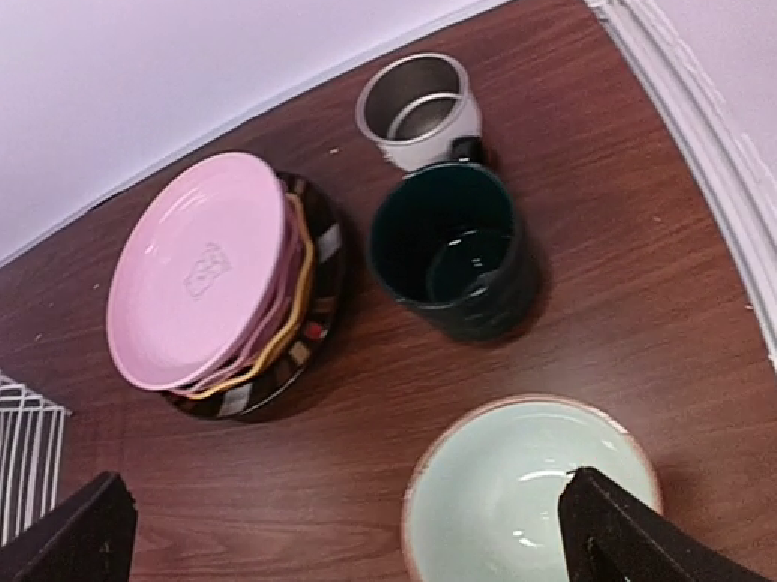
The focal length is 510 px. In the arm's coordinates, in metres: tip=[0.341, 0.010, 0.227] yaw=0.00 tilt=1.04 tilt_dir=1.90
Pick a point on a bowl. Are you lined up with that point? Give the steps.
Bowl: at (480, 525)
Going straight down, the gripper lands at: (514, 500)
Error right in the picture ≈ -0.018 m
Error up in the picture ≈ -0.011 m
Picture right, in the arm's axes = (cos(yaw), sin(yaw)) = (cos(0.00), sin(0.00)) = (1.000, 0.000)
Picture up, in the arm's axes = (-sin(yaw), cos(yaw)) = (0.000, 1.000)
Move = error right × picture right + error up × picture up = -0.018 × (1.000, 0.000) + (-0.011) × (0.000, 1.000) = (-0.018, -0.011) m
New position = tip + move = (0.341, 0.010) + (-0.018, -0.011) = (0.323, -0.001) m
Distance to move = √((-0.018)² + (-0.011)²) = 0.021 m
Lined up (within 0.02 m)? 0.021 ≥ 0.02, so no
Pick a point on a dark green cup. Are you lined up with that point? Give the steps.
Dark green cup: at (447, 248)
Going straight down, the gripper lands at: (514, 500)
Error right in the picture ≈ -0.033 m
Error up in the picture ≈ 0.170 m
Picture right, in the arm's axes = (cos(yaw), sin(yaw)) = (cos(0.00), sin(0.00)) = (1.000, 0.000)
Picture up, in the arm's axes = (-sin(yaw), cos(yaw)) = (0.000, 1.000)
Move = error right × picture right + error up × picture up = -0.033 × (1.000, 0.000) + 0.170 × (0.000, 1.000) = (-0.033, 0.170) m
New position = tip + move = (0.341, 0.010) + (-0.033, 0.170) = (0.308, 0.180) m
Distance to move = √((-0.033)² + 0.170²) = 0.173 m
Lined up (within 0.02 m)? 0.173 ≥ 0.02, so no
